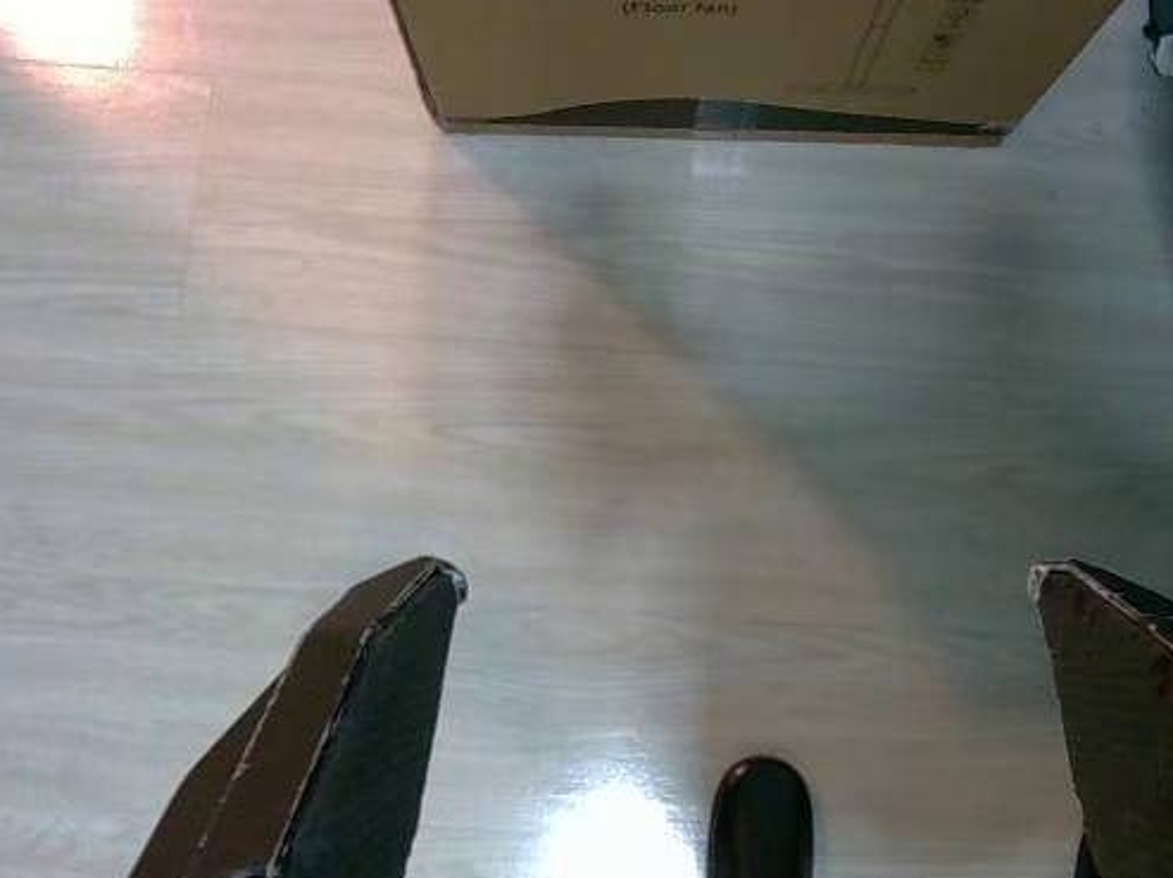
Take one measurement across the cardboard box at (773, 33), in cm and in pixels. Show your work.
Real size ≈ 39.3 cm
Endpoints: (405, 33), (1090, 33)
Apparent size = 1090 − 405 = 685 px
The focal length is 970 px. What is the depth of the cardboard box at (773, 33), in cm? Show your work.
Distance = focal length × real size / apparent size = 970 × 39.3 / 685 = 55.7 cm
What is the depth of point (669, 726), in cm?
63.2
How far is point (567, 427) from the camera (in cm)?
66.7
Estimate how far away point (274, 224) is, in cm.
68.5
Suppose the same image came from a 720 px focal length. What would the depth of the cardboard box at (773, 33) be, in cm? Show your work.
Distance = focal length × real size / apparent size = 720 × 39.3 / 685 = 41.3 cm
